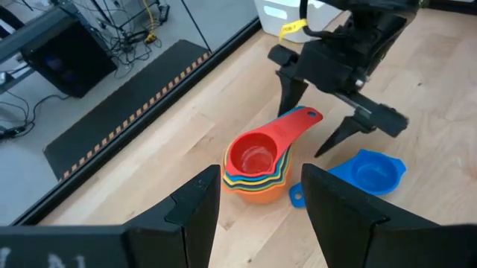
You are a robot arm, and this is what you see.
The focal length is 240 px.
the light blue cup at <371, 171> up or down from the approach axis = down
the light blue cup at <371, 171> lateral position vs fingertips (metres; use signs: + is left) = -0.15
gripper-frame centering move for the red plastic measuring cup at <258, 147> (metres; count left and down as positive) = -0.01, 0.06
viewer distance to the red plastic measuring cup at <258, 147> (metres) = 0.30
